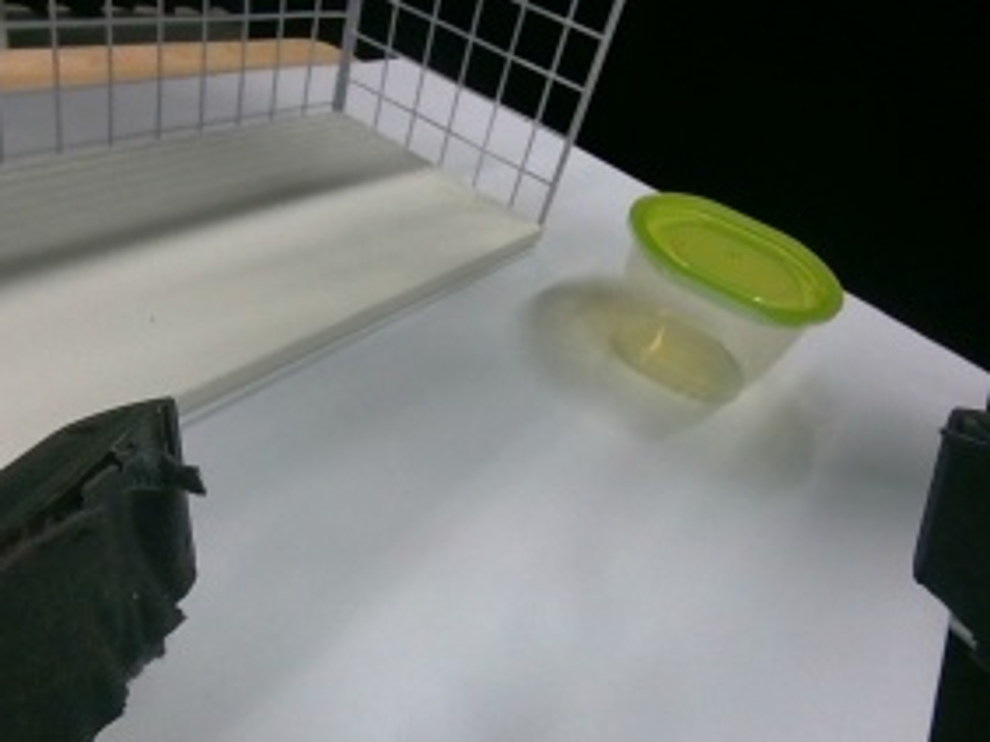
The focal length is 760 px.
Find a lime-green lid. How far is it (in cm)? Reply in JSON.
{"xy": [722, 253], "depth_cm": 35.0}
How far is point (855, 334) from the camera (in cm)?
46.5
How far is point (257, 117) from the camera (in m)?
0.43
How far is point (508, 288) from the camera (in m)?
0.38
